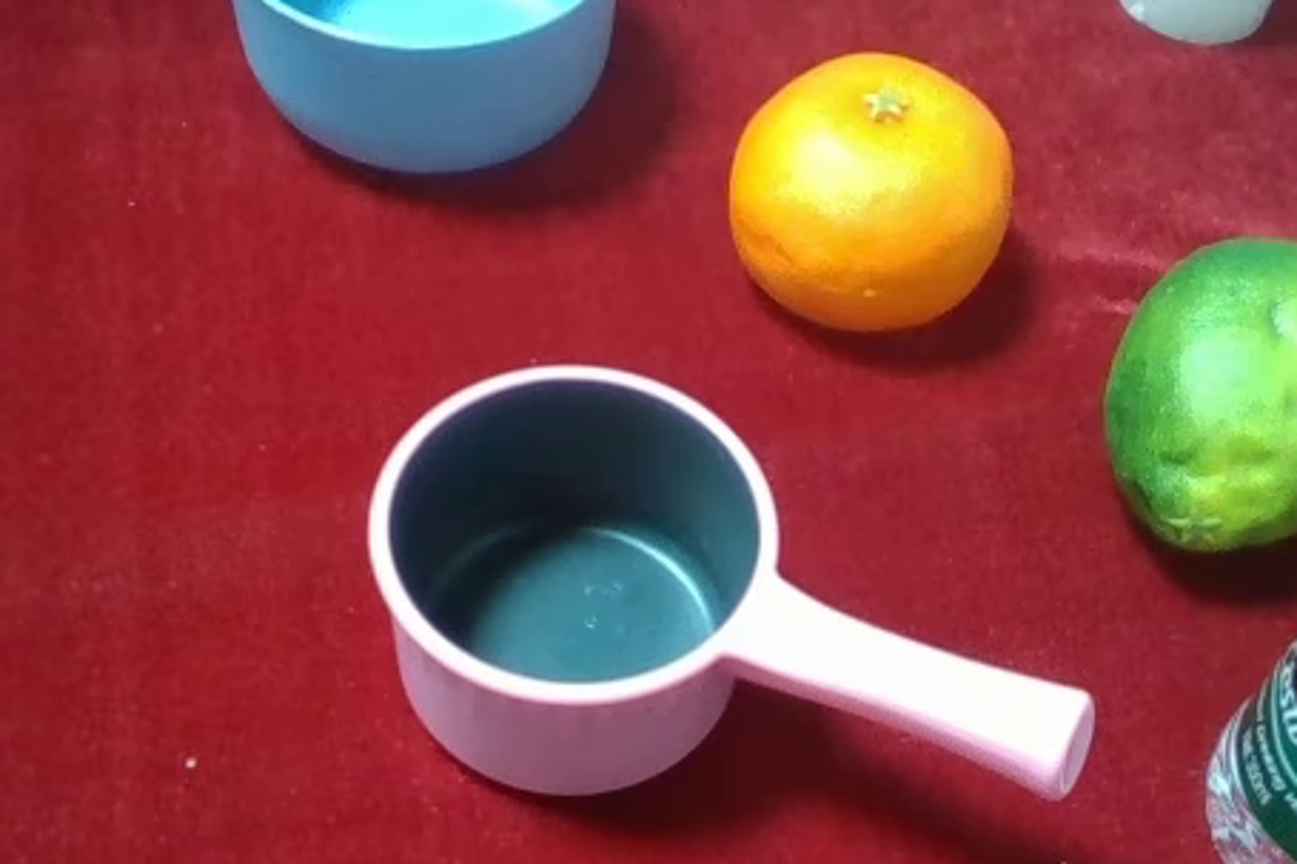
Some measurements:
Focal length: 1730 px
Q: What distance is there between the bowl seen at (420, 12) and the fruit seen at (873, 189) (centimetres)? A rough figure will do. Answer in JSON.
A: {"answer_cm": 18}
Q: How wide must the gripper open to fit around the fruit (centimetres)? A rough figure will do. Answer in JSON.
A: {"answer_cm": 8}
